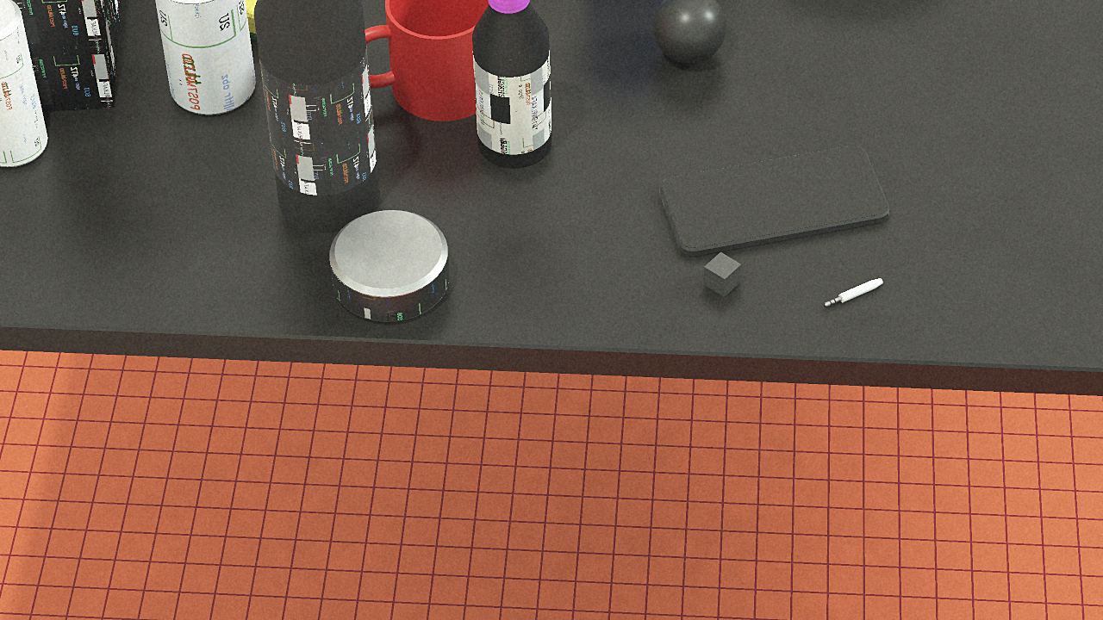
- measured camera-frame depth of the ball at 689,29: 2.2 m
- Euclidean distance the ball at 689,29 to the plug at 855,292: 0.3 m
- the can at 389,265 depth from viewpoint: 2.0 m
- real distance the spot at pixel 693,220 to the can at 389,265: 0.2 m
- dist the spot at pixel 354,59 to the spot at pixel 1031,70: 0.5 m
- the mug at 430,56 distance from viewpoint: 2.1 m
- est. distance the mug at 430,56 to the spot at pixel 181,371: 0.8 m
